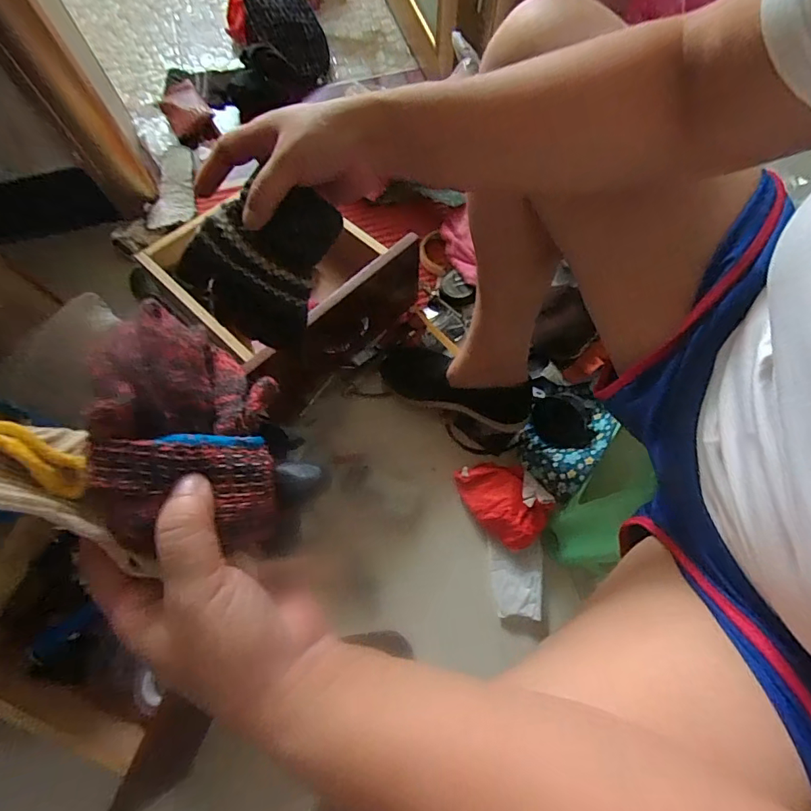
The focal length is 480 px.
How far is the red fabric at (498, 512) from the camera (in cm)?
67.1
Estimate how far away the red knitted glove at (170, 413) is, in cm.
22.8
